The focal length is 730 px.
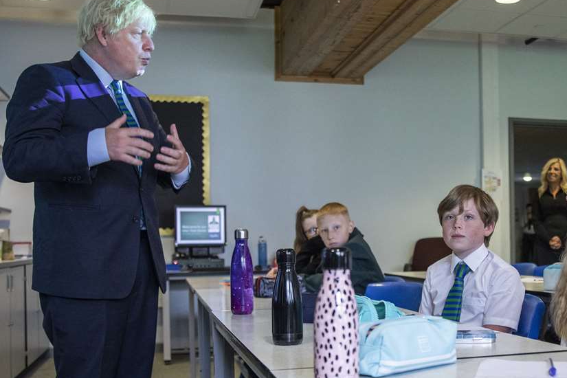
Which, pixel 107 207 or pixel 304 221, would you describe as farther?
pixel 304 221

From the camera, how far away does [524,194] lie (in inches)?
395

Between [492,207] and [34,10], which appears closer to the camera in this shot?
[492,207]

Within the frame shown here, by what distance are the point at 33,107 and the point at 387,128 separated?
4.88 meters

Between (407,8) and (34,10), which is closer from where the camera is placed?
(407,8)

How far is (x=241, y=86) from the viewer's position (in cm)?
651

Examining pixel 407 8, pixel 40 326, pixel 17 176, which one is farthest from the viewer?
pixel 40 326

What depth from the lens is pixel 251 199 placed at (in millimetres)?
6446

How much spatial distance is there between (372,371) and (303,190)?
17.5 ft

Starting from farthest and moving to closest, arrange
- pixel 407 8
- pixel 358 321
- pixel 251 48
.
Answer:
1. pixel 251 48
2. pixel 407 8
3. pixel 358 321

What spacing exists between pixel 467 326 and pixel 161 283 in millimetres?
978

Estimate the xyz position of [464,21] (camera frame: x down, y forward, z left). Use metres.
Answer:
(-1.38, 5.97, -1.50)

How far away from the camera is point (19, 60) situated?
20.7 ft

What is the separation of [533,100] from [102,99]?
18.4 feet

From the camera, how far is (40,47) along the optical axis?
6.33m

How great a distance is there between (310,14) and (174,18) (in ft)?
5.56

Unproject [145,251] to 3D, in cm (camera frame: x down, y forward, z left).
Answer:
(19, 226, 41)

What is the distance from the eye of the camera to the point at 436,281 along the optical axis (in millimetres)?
2440

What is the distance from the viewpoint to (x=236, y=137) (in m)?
6.48

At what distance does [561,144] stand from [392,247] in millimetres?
4852

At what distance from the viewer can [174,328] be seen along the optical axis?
6241 millimetres

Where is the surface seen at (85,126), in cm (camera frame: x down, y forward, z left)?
(-17, 217, 55)

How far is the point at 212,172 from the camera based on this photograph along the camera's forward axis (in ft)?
21.0
